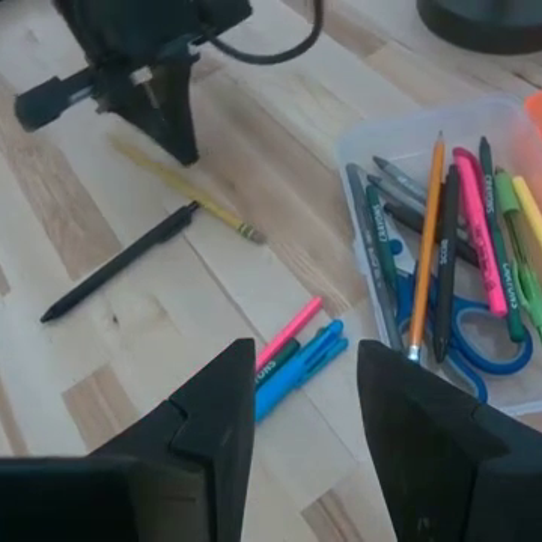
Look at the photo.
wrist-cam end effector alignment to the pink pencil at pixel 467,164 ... Right by 14 centimetres, up by 1 centimetre
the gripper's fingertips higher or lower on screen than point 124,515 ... Higher
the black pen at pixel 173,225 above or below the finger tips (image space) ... Above
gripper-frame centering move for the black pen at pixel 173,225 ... Left by 8 centimetres, down by 4 centimetres
